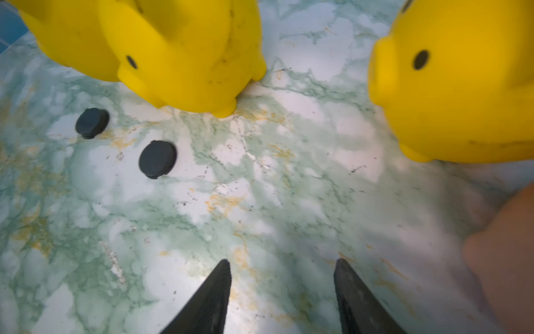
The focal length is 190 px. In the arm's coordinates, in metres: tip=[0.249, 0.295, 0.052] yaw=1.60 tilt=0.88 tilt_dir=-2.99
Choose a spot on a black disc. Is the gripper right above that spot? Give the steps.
Black disc: pixel (158, 154)
Where the gripper would land: (286, 263)
Offset right in the picture ≈ -0.121 m
Offset up in the picture ≈ 0.084 m
Picture right, in the arm's axes = (cos(yaw), sin(yaw)) = (cos(1.60), sin(1.60)) = (-0.029, 1.000)
Picture up, in the arm's axes = (-sin(yaw), cos(yaw)) = (-1.000, -0.029)
Move = offset right × picture right + offset up × picture up = -0.121 × (-0.029, 1.000) + 0.084 × (-1.000, -0.029) = (-0.080, -0.123) m
Goal = tip + move = (0.249, 0.295) + (-0.080, -0.123) = (0.169, 0.172) m
Length of the move = √((-0.080)² + (-0.123)²) = 0.147 m
Lined up (within 0.02 m)? 0.147 ≥ 0.02, so no
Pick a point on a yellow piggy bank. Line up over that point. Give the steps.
Yellow piggy bank: pixel (186, 46)
Where the gripper would land: (286, 263)
Offset right in the picture ≈ -0.055 m
Offset up in the picture ≈ 0.116 m
Picture right, in the arm's axes = (cos(yaw), sin(yaw)) = (cos(1.60), sin(1.60)) = (-0.029, 1.000)
Picture up, in the arm's axes = (-sin(yaw), cos(yaw)) = (-1.000, -0.029)
Move = offset right × picture right + offset up × picture up = -0.055 × (-0.029, 1.000) + 0.116 × (-1.000, -0.029) = (-0.114, -0.058) m
Goal = tip + move = (0.249, 0.295) + (-0.114, -0.058) = (0.135, 0.237) m
Length of the move = √((-0.114)² + (-0.058)²) = 0.128 m
Already lined up (within 0.02 m)? 0.128 ≥ 0.02, so no
